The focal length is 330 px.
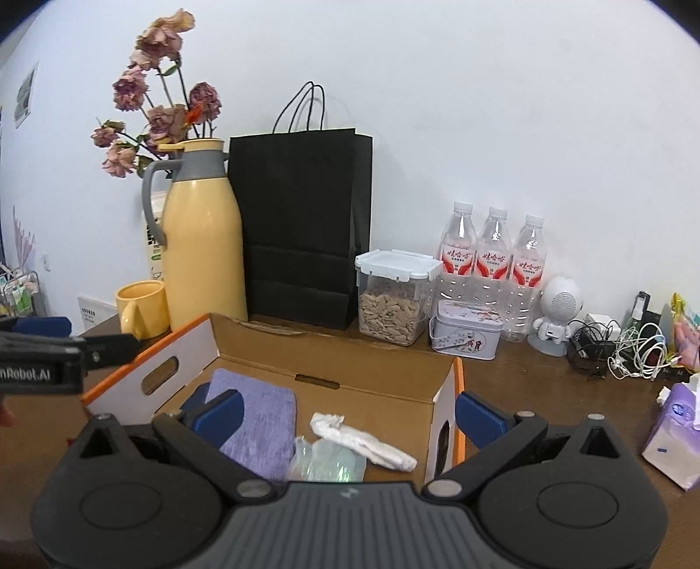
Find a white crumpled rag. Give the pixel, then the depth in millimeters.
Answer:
[363, 442], 248 millimeters

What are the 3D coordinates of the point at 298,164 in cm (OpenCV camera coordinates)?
(-8.4, -24.1, 47.4)

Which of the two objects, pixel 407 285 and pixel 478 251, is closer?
pixel 407 285

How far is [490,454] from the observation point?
67mm

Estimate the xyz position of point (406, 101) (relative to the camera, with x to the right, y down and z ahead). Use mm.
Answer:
(98, -378, 478)

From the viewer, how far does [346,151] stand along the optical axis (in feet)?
1.428

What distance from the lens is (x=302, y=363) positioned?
15.78 inches

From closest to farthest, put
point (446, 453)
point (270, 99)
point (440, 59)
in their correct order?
point (446, 453)
point (440, 59)
point (270, 99)

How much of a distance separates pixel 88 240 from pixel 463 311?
4.000 feet

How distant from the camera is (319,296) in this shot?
0.538 metres

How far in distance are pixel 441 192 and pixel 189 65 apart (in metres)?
0.675

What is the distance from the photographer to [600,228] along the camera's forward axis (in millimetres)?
450

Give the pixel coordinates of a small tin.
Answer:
(466, 333)

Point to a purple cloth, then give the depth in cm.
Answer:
[258, 420], 30.2 cm

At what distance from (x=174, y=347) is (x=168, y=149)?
278mm

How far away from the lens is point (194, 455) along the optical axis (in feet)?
0.212

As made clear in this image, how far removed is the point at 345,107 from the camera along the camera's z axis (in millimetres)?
511

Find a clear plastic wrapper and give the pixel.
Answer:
[326,464]

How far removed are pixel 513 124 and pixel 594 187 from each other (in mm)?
186

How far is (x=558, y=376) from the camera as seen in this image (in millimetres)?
434

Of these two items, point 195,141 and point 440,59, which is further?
point 440,59

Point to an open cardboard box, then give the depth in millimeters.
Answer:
[280, 350], 402 millimeters
